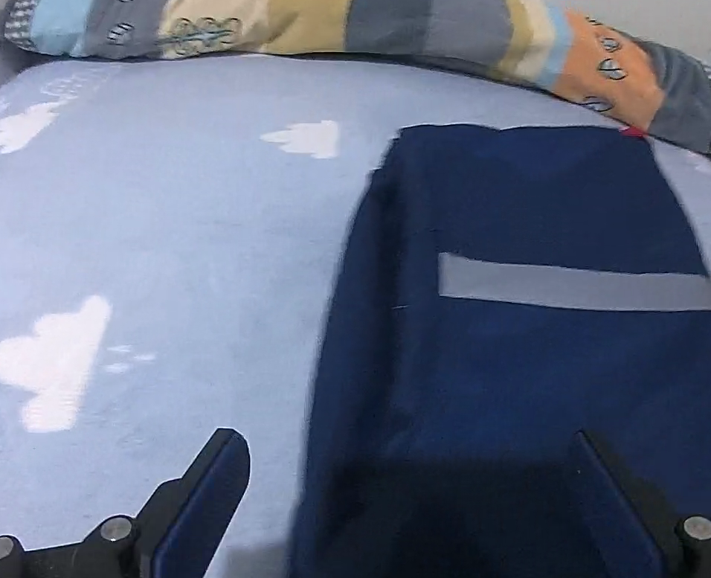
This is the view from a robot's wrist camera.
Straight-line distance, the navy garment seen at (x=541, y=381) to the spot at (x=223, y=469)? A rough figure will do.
about 14 cm

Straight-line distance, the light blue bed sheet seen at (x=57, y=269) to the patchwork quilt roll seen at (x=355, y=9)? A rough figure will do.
about 49 cm

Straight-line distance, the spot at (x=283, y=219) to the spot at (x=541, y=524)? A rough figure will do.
about 25 cm

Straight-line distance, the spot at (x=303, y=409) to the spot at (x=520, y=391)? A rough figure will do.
about 10 cm

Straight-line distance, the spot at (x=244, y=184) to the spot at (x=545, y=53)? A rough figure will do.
about 47 cm

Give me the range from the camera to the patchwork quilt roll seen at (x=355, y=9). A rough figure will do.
about 53 cm

